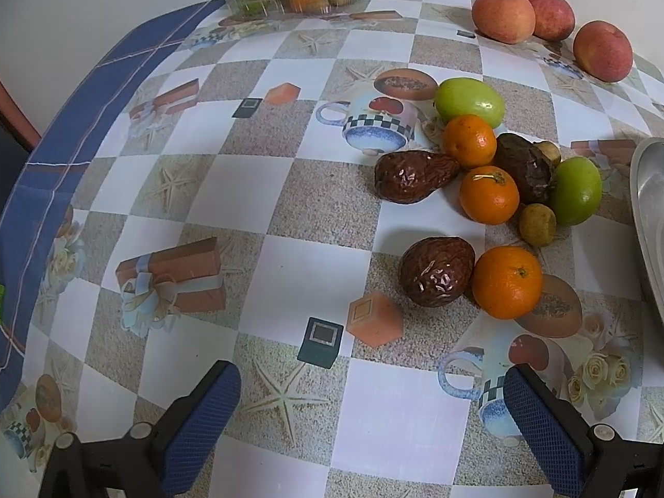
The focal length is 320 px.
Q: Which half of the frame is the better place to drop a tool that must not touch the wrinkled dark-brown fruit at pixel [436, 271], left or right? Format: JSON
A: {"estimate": "left"}
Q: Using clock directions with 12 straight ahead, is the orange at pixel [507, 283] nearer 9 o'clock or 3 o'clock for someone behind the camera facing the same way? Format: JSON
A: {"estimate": "3 o'clock"}
